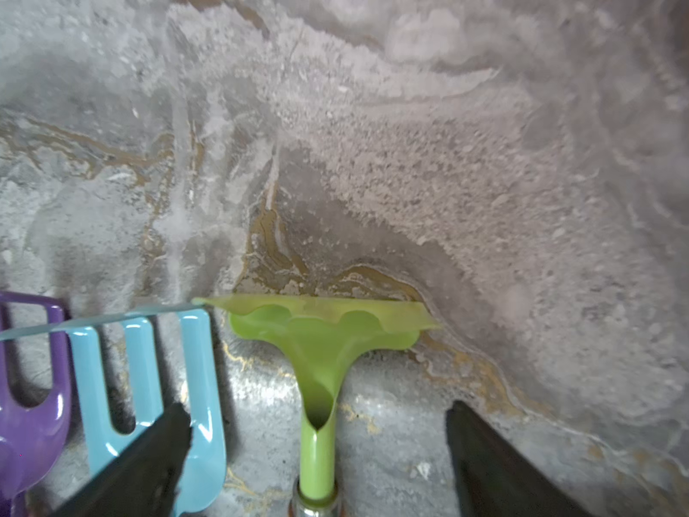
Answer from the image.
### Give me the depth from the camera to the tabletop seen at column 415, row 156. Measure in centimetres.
10.8

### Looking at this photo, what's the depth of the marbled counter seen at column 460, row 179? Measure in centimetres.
10.9

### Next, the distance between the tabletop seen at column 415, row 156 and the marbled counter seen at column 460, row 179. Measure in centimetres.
1.8

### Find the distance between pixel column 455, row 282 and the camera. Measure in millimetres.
114

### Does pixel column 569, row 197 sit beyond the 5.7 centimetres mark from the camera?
yep

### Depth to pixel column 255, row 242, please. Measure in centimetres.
11.4

